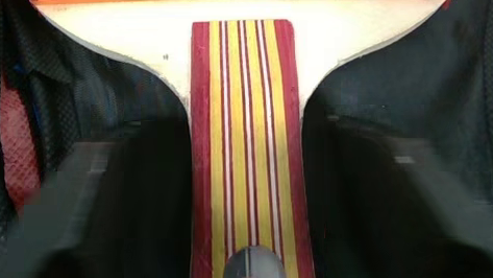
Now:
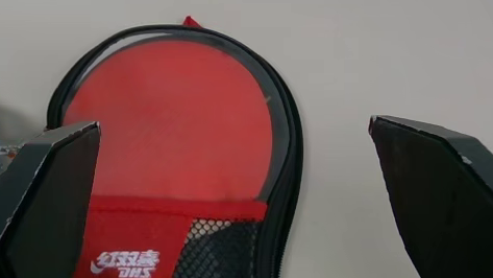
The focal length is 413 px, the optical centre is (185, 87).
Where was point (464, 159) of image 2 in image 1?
on the gripper
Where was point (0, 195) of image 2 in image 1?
on the gripper
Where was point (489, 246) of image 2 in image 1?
on the gripper
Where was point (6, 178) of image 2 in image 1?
on the gripper
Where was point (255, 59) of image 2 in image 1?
out of view
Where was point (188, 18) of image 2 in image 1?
out of view
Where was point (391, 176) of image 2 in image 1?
on the gripper
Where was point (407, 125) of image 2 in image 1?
on the gripper
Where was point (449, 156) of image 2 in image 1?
on the gripper
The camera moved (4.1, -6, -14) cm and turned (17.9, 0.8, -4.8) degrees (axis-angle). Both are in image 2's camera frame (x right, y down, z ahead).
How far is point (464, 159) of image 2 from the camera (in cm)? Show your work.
Same point in image 1: it moves with the camera, so can't triangulate
Estimated depth ~ 7.0 cm
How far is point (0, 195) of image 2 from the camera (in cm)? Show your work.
Same point in image 1: it moves with the camera, so can't triangulate
Estimated depth ~ 6.5 cm
